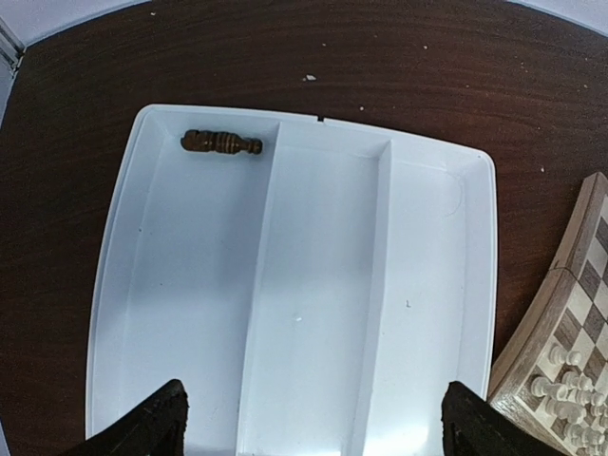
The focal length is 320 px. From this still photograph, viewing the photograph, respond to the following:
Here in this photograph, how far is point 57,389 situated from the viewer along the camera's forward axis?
190 mm

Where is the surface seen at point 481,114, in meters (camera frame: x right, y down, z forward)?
(0.169, -0.123, 0.275)

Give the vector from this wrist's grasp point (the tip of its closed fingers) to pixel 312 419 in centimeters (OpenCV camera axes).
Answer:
(-0.1, 7.7, 11.1)

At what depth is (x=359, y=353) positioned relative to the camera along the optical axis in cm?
21.6

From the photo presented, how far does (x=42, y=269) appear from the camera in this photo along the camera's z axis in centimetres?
21.0

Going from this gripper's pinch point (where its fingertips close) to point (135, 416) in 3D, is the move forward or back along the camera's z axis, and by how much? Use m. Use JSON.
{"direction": "back", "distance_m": 0.026}

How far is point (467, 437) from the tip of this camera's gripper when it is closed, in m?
0.049

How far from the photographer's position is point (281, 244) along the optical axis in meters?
0.229

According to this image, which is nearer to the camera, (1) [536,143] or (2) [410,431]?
(2) [410,431]

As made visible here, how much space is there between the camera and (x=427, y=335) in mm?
223

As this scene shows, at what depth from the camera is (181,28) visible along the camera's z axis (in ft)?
0.893

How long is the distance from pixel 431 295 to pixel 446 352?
0.047 metres

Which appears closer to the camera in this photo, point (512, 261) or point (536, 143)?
point (512, 261)

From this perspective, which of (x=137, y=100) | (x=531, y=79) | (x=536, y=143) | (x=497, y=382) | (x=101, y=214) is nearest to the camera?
(x=497, y=382)

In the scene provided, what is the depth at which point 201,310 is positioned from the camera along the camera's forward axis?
214 mm

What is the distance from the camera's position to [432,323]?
225 mm

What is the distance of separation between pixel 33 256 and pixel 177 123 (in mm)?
180

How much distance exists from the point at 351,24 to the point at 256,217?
234 mm

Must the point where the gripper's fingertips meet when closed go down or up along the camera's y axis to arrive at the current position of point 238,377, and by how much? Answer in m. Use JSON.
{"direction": "down", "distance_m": 0.046}

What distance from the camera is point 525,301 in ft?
0.779

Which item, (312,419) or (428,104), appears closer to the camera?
(312,419)

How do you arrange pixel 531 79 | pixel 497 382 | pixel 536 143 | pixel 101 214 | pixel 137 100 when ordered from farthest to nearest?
pixel 531 79, pixel 536 143, pixel 137 100, pixel 101 214, pixel 497 382

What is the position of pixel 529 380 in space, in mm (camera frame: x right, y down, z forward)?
(174, 115, 198)

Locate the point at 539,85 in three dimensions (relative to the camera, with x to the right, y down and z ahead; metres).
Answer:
(0.281, -0.189, 0.298)

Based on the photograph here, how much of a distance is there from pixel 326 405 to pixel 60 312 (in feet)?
0.746

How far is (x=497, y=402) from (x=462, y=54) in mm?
346
